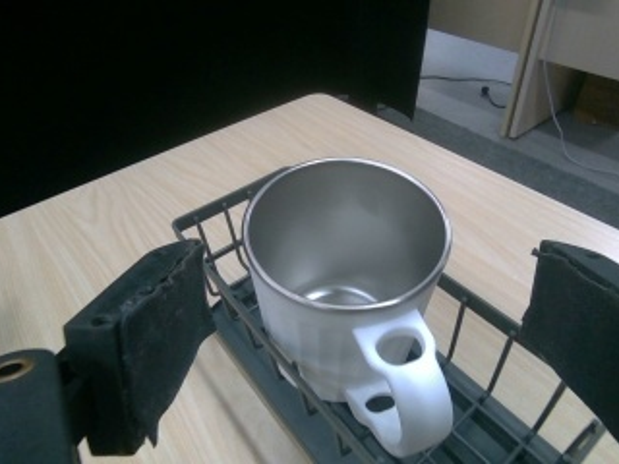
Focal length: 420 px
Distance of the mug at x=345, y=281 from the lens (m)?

0.255m

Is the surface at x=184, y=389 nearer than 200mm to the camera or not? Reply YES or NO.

NO

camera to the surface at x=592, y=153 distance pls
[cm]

153.7cm

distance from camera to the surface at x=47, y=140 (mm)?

779mm

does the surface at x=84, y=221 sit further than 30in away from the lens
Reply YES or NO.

NO

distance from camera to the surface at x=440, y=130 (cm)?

174.9cm

